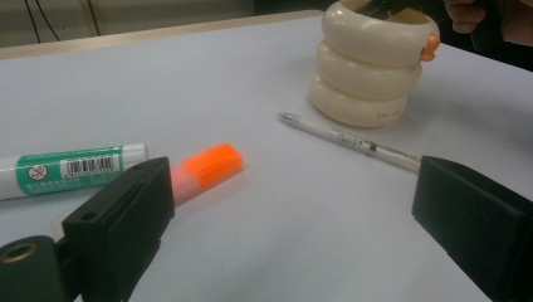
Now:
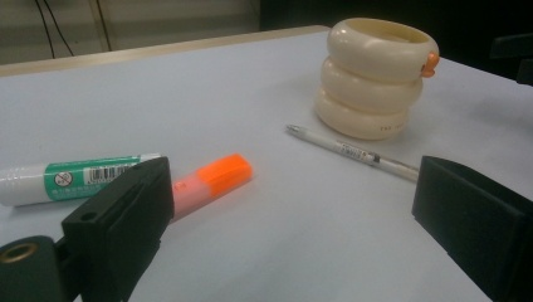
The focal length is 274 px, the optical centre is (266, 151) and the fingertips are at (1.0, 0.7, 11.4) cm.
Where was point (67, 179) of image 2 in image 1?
[42, 173]
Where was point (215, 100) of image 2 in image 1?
[205, 87]
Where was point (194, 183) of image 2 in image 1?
[181, 174]
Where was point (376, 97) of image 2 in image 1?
[373, 82]
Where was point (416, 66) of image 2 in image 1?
[416, 49]
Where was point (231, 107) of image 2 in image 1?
[222, 94]
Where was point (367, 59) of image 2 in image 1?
[364, 42]
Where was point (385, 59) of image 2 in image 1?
[383, 42]
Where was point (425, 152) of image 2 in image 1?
[424, 143]
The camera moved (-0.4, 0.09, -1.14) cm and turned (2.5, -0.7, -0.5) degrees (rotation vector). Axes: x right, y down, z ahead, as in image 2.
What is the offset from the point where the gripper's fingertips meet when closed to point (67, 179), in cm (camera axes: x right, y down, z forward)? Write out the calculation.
Match in image 1: (42, 173)
Lens distortion: small
Corrected for the turn = (42, 173) rotated by (-2.5, 0.7, 0.5) degrees = (46, 183)
Parallax in x = 46 - 67 = -21 px
Pixels from centre = 46 - 266 = -220 px
Depth = (focal length × move right - pixels from centre × move ahead) / parallax = (274 × (-0.4) - (-220) × (-1.14)) / (-21) = (-109.6 - 250.8) / (-21) = -360.4 / (-21) = 17.2 cm
Right of the camera ≈ -12.7 cm
Down from the camera ≈ 1.8 cm
Offset = (right, down, depth) - fingertips = (-12.7, 1.8, 17.2) - (1.0, 0.7, 11.4) = (-13.7, 1.1, 5.8) cm
Between the fingers? no
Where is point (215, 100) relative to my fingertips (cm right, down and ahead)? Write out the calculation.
Match in image 1: (205, 87)
Lens distortion: small
Corrected for the turn = (205, 87) rotated by (-2.5, 0.7, 0.5) degrees = (210, 99)
Parallax in x = 210 - 215 = -5 px, too small to triangulate
Depth by eye ≈ 31.8 cm
Right of the camera = (x - centre x) × depth / focal length = (215 - 266) × 31.8 / 274 = -5.9 cm
Down from the camera = (y - centre y) × depth / focal length = (100 - 151) × 31.8 / 274 = -5.9 cm
Offset = (right, down, depth) - fingertips = (-5.9, -5.9, 31.8) - (1.0, 0.7, 11.4) = (-6.9, -6.6, 20.4) cm
Between the fingers? no
